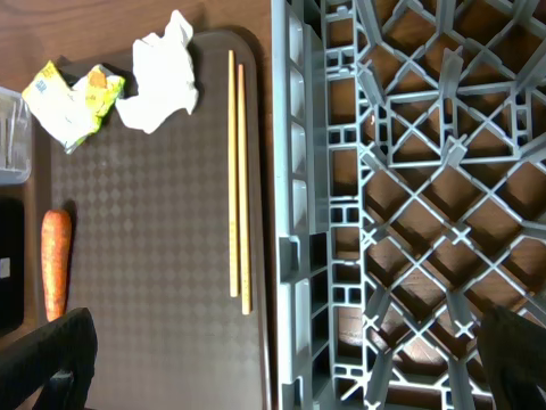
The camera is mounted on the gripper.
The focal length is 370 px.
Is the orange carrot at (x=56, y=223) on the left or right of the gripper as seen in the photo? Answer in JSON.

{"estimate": "left"}

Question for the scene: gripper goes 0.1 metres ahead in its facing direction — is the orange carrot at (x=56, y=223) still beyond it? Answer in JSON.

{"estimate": true}

